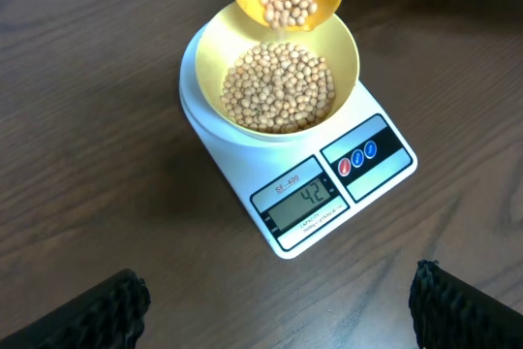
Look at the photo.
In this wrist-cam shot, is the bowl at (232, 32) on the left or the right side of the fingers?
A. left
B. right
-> A.
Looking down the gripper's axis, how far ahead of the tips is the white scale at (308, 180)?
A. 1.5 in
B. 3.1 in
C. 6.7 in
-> C.
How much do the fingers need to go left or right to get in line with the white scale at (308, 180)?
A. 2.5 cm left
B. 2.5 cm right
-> B.
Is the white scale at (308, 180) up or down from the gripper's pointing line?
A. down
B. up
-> A.
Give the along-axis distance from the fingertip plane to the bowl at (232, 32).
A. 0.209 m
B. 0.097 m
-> A.
